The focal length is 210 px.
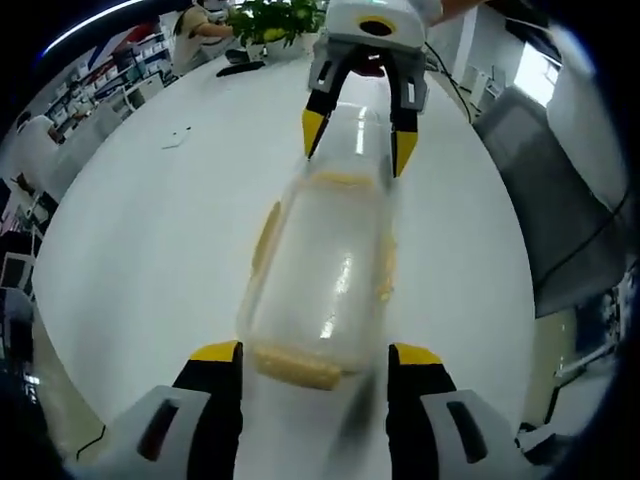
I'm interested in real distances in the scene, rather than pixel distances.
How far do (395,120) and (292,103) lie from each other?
259 millimetres

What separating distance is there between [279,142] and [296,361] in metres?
0.260

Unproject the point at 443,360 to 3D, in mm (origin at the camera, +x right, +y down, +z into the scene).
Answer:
(108, 95, 137)

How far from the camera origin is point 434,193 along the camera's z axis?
0.714 ft

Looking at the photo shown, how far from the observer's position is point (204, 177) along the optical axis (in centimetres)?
23.6

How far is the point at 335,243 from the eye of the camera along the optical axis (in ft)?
0.618

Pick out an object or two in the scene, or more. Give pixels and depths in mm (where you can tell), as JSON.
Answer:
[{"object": "clear plastic food container", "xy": [322, 275]}, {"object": "white table", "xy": [150, 230], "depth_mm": 201}]

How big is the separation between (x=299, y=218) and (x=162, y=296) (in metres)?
0.160

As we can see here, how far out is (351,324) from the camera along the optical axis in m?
0.156

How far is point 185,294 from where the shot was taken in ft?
0.548

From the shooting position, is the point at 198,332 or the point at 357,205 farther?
the point at 357,205

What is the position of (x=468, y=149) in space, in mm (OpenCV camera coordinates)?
(269, -174, 272)

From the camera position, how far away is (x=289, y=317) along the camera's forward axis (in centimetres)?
15.9

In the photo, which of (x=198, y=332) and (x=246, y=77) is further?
(x=246, y=77)

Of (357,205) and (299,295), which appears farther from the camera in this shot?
(357,205)

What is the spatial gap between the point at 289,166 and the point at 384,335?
205 mm

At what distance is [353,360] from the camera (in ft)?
0.468

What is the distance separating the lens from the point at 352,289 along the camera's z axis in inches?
6.66
